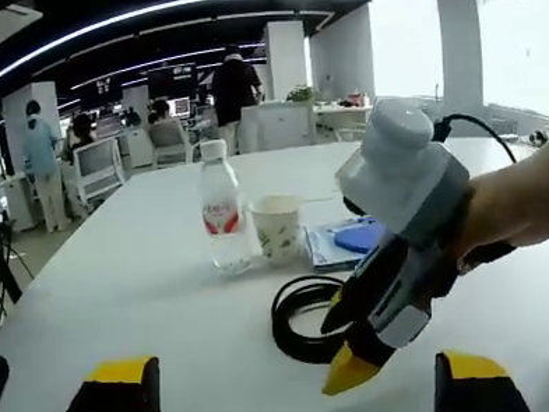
Camera distance of the white paper cup seen at column 282, row 246?
(1) 19.1 cm
(2) 78.7 cm
(3) 38.8 cm
(4) 159.6 cm
=> (3) 38.8 cm
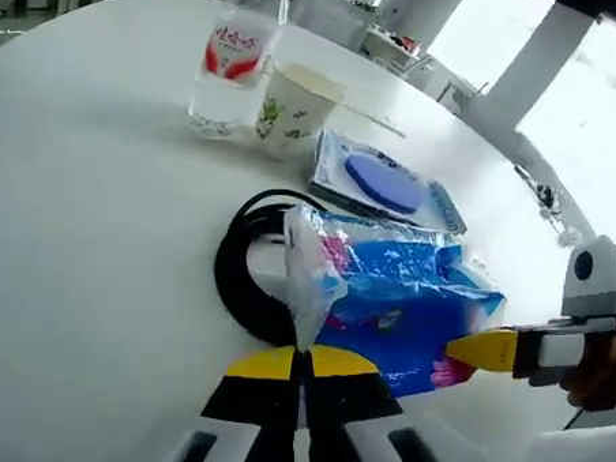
Camera distance of the paper cup seen at column 300, row 100?
(1) 22.6 cm
(2) 68.5 cm
(3) 39.3 cm
=> (1) 22.6 cm
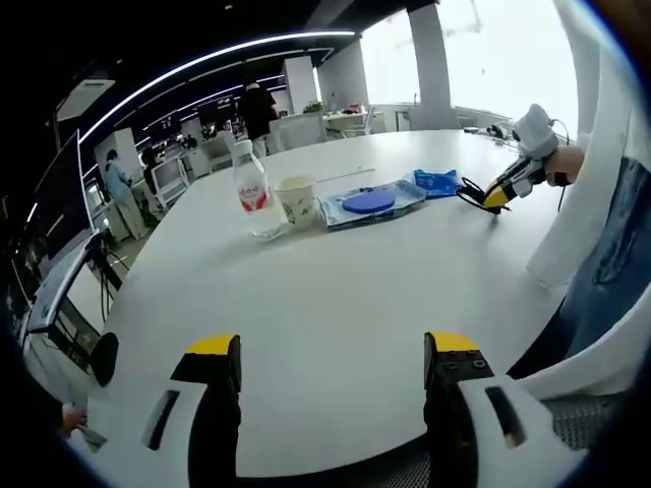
Camera distance of the paper cup seen at column 295, row 192?
(1) 15.7 cm
(2) 33.8 cm
(3) 3.4 cm
(4) 7.2 cm
=> (2) 33.8 cm
